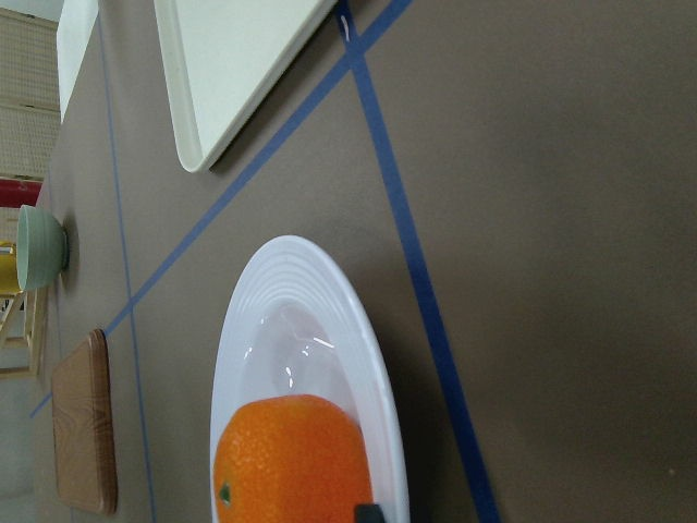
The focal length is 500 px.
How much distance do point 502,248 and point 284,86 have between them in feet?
0.587

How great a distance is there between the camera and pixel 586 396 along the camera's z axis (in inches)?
6.30

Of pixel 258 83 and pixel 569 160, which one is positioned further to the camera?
pixel 258 83

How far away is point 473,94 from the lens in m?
0.195

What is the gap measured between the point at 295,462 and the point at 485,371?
0.251 feet

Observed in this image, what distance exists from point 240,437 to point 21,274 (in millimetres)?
820

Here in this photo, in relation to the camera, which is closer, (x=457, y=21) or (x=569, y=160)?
(x=569, y=160)

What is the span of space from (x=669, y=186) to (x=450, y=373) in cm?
10.2

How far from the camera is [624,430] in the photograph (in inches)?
5.95

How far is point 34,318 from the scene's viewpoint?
97.5 centimetres

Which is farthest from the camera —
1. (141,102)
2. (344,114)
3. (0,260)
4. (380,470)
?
(0,260)

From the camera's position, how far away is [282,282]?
0.776 feet

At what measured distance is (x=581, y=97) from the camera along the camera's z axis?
0.162m

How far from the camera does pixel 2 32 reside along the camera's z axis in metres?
1.946

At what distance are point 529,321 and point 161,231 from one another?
0.377m

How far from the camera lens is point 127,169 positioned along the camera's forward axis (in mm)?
547

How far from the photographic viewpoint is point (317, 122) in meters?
0.274

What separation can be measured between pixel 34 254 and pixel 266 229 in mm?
595

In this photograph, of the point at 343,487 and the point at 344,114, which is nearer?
the point at 343,487

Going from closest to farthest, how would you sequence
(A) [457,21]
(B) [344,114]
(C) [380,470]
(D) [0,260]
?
(C) [380,470] < (A) [457,21] < (B) [344,114] < (D) [0,260]

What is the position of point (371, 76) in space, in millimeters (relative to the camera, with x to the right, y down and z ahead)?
(11, -87, 240)

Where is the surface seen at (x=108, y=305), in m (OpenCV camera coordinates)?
(-0.291, 0.055, 0.608)

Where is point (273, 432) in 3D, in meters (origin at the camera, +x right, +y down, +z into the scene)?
(-0.027, 0.061, 0.178)
